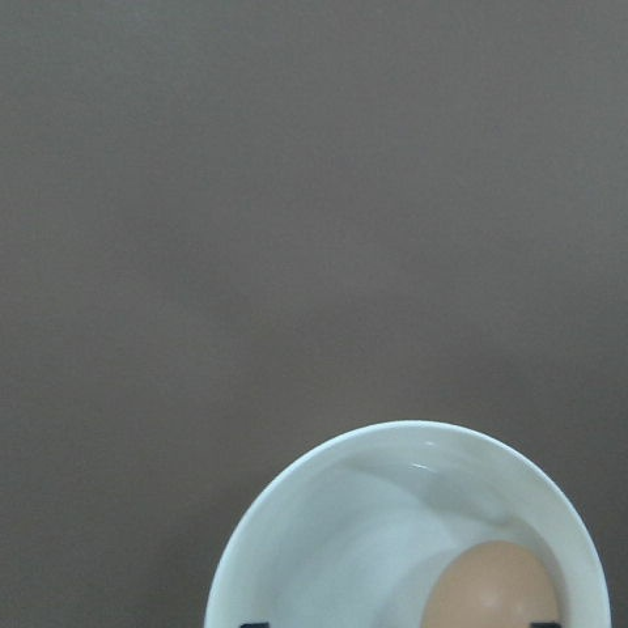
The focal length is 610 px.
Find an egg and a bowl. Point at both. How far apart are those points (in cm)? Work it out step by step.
Egg: at (493, 590), depth ≈ 19.9 cm
Bowl: at (330, 523), depth ≈ 21.6 cm
Offset in the image plane ≈ 5.7 cm
Depth offset = 21.6 - 19.9 = 1.7 cm
Total distance = √(offset in the image plane² + depth offset²) = √(5.7² + 1.7²) = 5.9 cm
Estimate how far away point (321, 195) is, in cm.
24.1
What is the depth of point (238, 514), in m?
0.220
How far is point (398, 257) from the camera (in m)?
0.240
